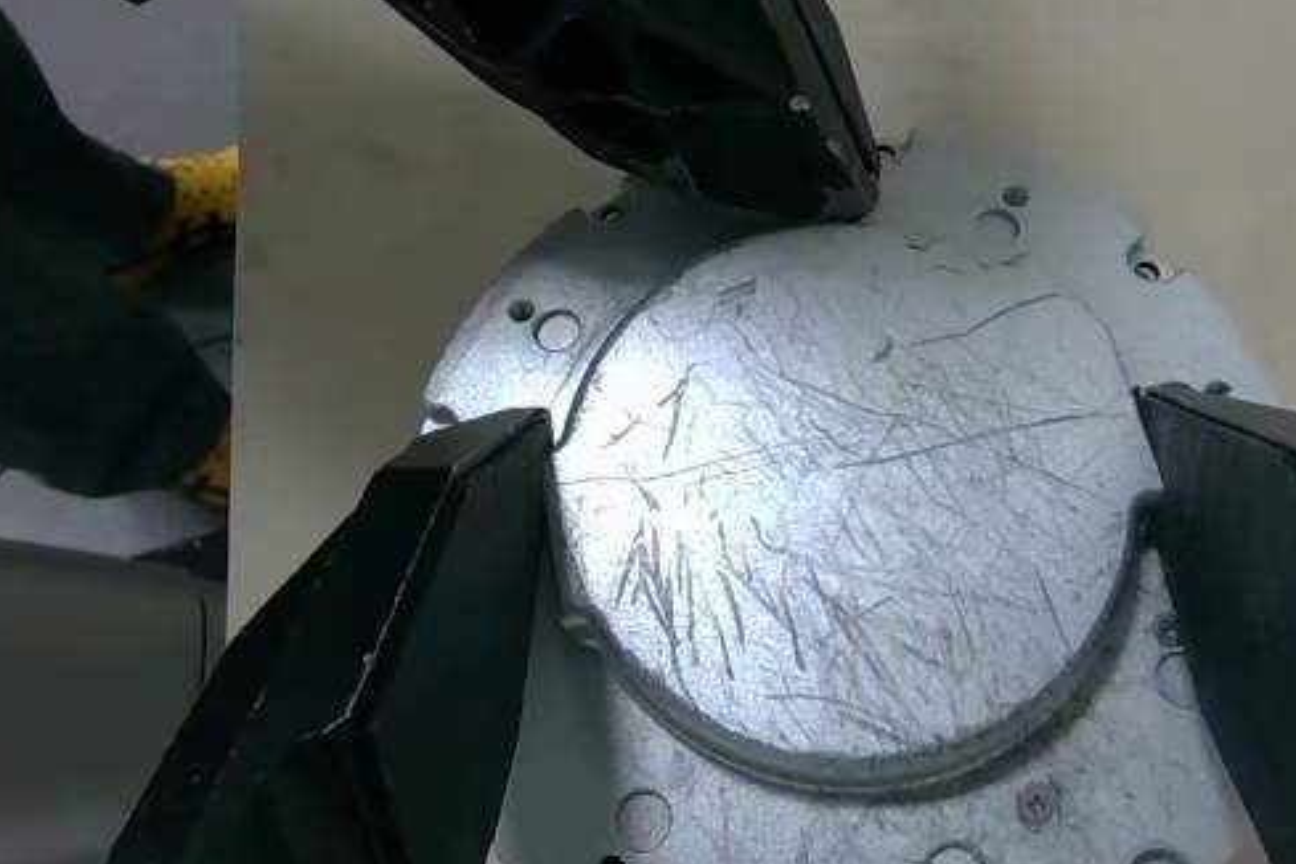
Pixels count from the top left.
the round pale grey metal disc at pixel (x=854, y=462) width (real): 5.2 centimeters
